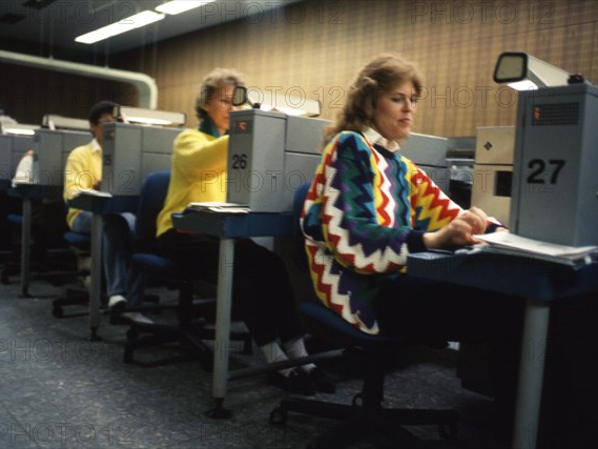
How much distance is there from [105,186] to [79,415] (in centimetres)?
131

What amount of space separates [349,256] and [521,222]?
1.51 ft

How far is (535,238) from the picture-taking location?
118cm

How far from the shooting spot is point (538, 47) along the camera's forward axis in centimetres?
326

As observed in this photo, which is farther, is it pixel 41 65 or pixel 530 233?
pixel 41 65

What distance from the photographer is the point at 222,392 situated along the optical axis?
203 centimetres

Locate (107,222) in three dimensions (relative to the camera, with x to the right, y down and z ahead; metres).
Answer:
(-1.07, -0.01, 3.25)

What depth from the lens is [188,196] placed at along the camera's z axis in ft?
8.35

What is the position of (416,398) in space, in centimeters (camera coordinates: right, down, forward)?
(47, 69, 229)

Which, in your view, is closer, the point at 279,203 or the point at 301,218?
the point at 301,218

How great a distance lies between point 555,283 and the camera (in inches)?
43.0

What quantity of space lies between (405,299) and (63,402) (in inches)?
53.6

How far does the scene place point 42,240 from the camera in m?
4.39

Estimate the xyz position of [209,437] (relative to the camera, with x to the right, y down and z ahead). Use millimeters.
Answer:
(-284, 679, 1849)

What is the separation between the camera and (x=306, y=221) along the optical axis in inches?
66.6

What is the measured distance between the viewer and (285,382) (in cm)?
231

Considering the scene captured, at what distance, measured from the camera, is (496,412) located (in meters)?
2.16

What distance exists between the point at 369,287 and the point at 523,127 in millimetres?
555

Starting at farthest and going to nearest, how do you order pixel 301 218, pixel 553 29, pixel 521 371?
pixel 553 29 → pixel 301 218 → pixel 521 371

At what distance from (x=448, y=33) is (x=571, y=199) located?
2.92 meters

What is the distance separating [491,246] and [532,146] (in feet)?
0.77

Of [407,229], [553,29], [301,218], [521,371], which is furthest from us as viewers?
[553,29]

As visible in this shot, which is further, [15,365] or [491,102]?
[491,102]
